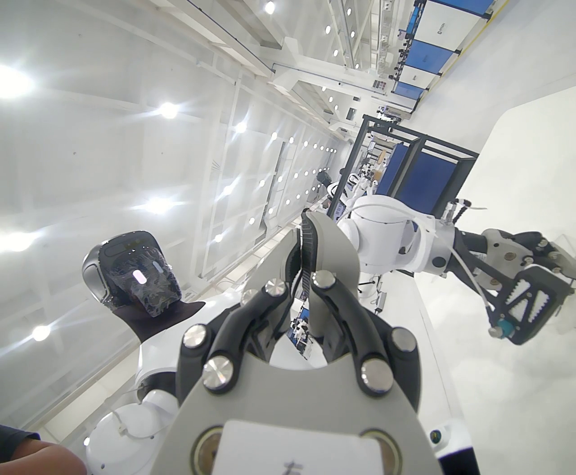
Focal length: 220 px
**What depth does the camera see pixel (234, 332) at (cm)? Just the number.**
7.2

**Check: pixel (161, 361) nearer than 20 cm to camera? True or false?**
False

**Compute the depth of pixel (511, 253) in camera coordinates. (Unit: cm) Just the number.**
24.0

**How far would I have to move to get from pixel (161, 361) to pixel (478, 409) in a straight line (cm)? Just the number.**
56.9

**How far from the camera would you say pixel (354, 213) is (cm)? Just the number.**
30.2

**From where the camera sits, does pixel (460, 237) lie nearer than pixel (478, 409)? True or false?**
True

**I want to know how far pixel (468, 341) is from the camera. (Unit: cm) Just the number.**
40.2

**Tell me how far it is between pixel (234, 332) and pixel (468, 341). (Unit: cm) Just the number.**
52.6

